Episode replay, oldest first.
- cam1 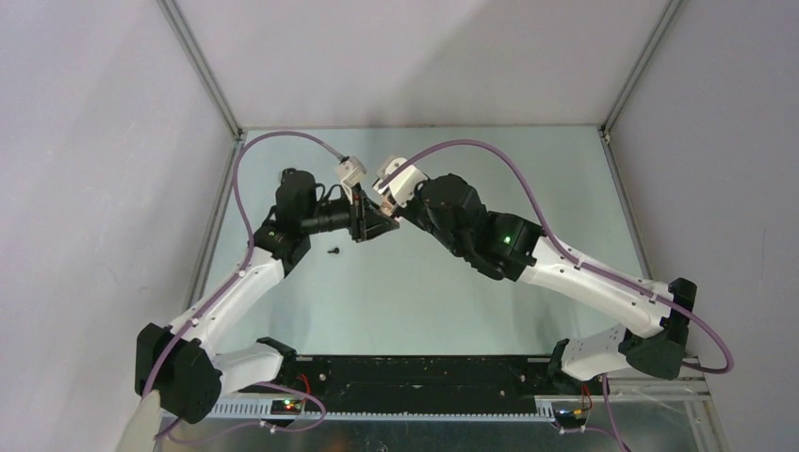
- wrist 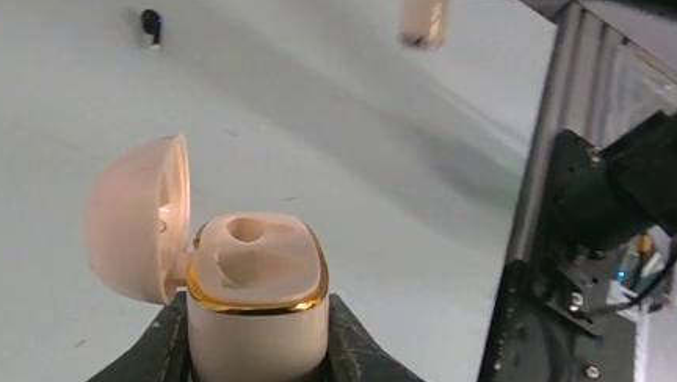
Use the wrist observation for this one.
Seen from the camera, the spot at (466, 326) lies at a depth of 49 centimetres.
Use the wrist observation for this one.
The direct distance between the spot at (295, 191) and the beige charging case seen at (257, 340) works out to 39 centimetres.
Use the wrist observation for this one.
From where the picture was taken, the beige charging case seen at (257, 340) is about 10 centimetres away.
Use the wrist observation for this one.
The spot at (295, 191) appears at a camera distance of 48 centimetres.
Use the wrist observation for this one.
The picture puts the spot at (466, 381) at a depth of 47 centimetres.
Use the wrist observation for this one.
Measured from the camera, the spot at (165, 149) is 10 centimetres away.
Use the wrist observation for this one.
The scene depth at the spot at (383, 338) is 45 centimetres.
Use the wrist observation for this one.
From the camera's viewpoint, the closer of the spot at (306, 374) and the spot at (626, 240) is the spot at (306, 374).
